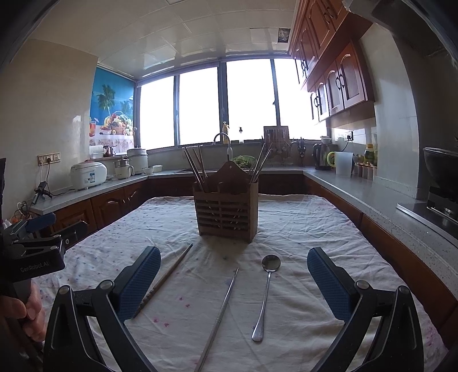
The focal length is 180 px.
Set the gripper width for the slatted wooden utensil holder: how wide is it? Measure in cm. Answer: It's about 16 cm across.
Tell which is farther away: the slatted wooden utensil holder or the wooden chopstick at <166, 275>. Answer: The more distant is the slatted wooden utensil holder.
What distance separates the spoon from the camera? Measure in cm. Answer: That's 30 cm.
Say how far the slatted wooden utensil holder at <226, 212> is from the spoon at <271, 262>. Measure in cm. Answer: Just about 16 cm.
